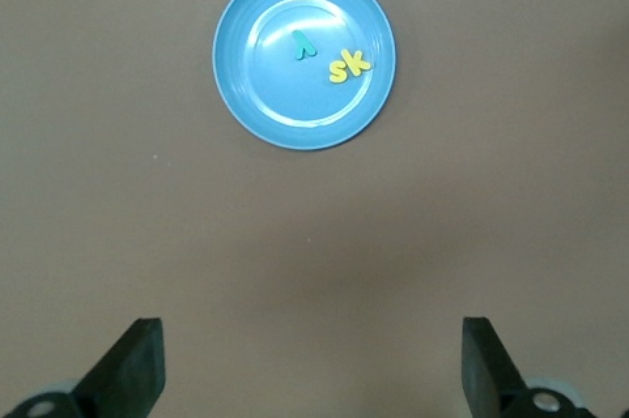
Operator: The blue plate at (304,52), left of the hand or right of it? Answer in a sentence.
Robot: Aligning the TCP with the blue plate at (304,52) requires a shift to the left.
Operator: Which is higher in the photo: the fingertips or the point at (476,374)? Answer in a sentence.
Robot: The fingertips are higher in the photo.
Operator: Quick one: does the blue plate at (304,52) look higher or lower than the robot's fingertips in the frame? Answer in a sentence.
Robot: In the frame, the blue plate at (304,52) appears higher than the robot's fingertips.
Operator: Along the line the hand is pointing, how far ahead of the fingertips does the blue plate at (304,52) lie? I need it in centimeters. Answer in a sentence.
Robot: Along the tool axis, the blue plate at (304,52) sits beyond the tool tip by 40.8 cm.
